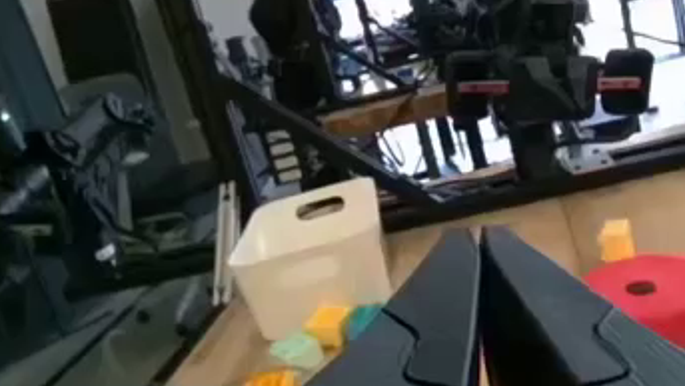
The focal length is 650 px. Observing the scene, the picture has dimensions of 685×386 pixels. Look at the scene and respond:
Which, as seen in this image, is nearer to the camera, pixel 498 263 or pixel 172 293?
pixel 498 263

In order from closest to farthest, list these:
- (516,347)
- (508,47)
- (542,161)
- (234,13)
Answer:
(516,347), (508,47), (542,161), (234,13)

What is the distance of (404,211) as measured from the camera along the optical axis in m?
0.79

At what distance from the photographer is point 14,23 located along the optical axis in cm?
349.7

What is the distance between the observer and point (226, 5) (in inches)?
164.56

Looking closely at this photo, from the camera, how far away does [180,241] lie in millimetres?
962

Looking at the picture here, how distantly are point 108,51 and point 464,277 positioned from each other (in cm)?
335.3

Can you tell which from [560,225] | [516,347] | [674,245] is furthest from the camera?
[560,225]

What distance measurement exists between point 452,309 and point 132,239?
3.090 feet

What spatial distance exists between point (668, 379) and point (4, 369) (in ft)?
11.08

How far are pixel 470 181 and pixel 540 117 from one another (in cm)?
28.7

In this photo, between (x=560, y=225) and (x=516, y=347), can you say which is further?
(x=560, y=225)

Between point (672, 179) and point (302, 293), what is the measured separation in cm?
42.2

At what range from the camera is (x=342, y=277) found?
586 mm

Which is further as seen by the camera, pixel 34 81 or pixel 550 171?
pixel 34 81

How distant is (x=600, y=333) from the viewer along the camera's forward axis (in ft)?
0.22

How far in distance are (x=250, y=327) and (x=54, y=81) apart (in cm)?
335.5

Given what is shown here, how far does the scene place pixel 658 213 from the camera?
0.61 m

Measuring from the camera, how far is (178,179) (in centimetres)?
284.7

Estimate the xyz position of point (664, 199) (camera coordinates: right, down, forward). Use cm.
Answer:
(33.1, 0.7, 63.4)

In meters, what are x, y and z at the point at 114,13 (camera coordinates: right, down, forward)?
(-1.078, -0.866, 3.229)

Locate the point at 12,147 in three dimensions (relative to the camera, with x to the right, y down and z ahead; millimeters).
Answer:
(-376, -55, 801)

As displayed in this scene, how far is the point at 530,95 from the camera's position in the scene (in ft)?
1.77
